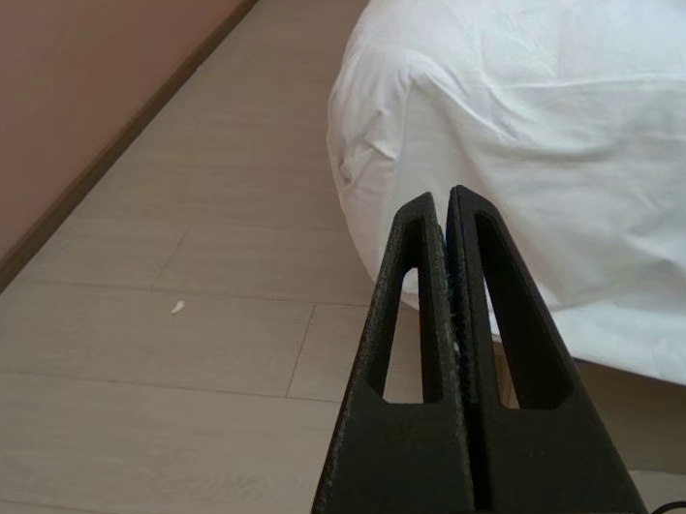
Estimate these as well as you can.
From where this photo was taken, how far away is pixel (121,150) (metres)? Return JSON.
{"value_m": 1.50}
How far away does pixel (46,63) sit from the point where this was shot (metres)? Return JSON.
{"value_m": 1.24}
Say the depth of pixel (176,60). [metres] Return JSON.
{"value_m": 1.76}
